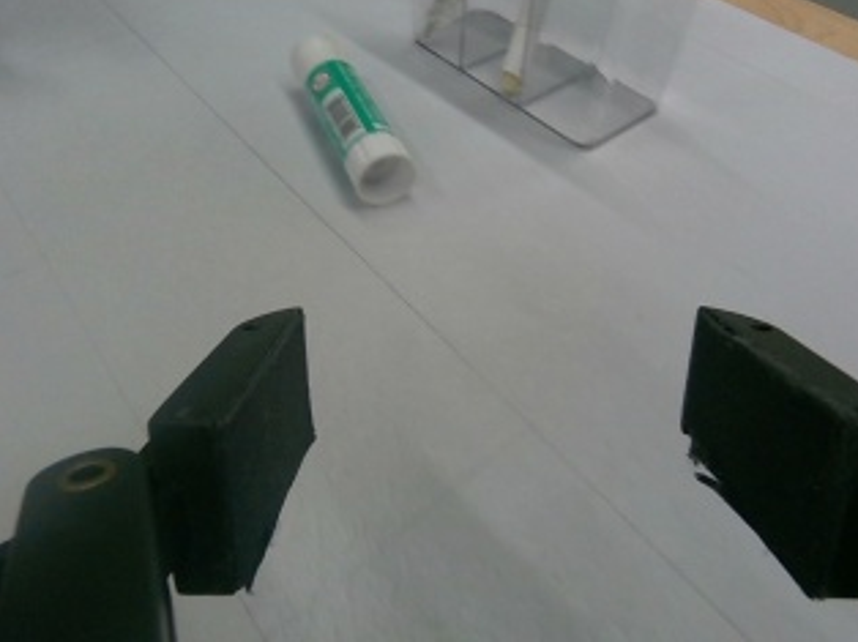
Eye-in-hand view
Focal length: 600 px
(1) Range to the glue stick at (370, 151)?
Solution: 22 centimetres
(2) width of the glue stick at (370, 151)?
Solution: 2 centimetres
